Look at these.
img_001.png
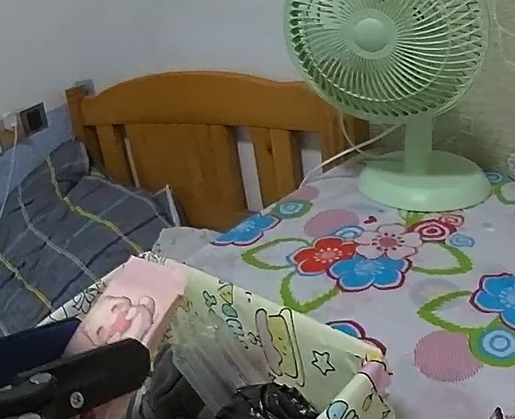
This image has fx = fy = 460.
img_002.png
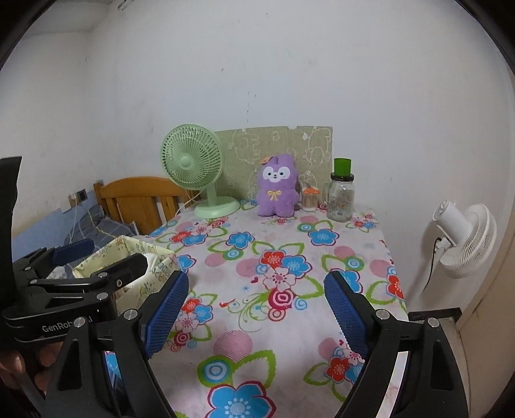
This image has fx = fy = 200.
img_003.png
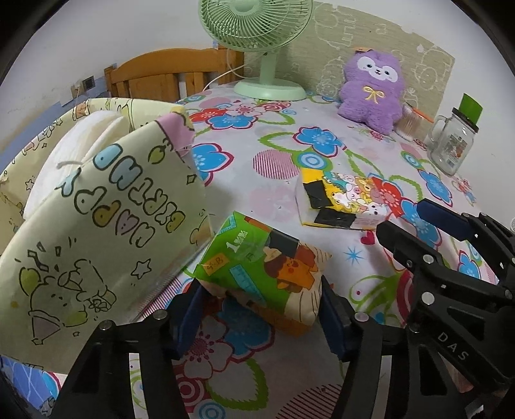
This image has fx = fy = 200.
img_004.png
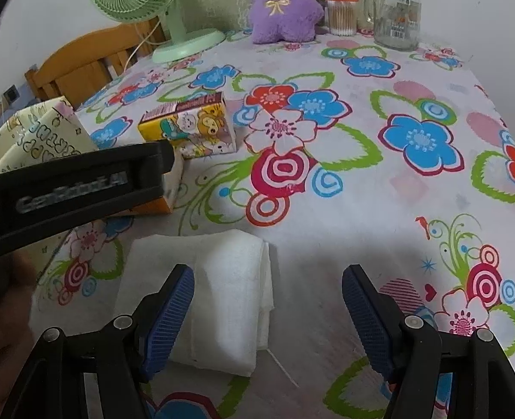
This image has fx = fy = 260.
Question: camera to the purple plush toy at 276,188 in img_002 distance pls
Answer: 61.8 cm

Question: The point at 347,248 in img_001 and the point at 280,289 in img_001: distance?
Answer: 9.1 cm

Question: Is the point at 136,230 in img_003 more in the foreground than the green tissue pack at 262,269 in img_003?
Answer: yes

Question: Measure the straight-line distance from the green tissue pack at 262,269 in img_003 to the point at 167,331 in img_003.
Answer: 5.5 cm

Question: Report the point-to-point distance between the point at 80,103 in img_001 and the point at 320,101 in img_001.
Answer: 86.1 cm

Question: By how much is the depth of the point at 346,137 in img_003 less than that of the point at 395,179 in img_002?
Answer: 30.9 cm

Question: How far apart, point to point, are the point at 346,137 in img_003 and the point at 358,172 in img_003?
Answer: 9.7 cm

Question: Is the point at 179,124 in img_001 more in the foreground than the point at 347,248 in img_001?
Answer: no

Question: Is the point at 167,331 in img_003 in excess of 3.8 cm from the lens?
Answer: yes

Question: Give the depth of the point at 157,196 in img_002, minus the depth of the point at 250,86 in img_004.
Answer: 62.3 cm

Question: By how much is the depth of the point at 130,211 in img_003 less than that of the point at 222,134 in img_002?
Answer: 65.1 cm

